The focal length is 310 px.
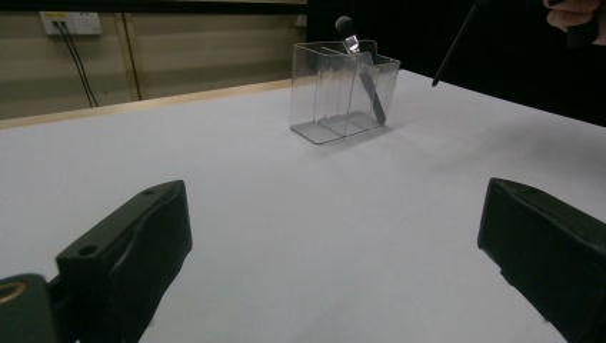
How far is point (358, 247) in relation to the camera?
0.23m

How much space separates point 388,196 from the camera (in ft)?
0.93

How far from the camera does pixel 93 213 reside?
0.23 metres

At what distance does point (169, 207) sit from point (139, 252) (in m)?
0.01

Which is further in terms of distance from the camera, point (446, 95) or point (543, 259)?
point (446, 95)

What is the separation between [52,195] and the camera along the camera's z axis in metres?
0.24

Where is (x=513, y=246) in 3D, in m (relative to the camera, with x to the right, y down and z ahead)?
(0.048, 0.017, 0.071)

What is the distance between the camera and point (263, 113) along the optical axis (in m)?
0.42

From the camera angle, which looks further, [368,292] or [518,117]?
[518,117]

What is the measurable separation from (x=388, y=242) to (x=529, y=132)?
1.163 feet

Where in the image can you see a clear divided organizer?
[325,97]

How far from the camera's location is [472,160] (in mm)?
358

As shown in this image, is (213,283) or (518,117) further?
(518,117)

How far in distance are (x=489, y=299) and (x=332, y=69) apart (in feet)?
0.78

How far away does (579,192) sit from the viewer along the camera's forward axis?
1.040 ft

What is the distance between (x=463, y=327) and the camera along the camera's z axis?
0.18 m

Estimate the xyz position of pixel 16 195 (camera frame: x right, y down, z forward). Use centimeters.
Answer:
(-22.6, 1.8, 24.2)

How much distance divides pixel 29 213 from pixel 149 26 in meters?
1.30
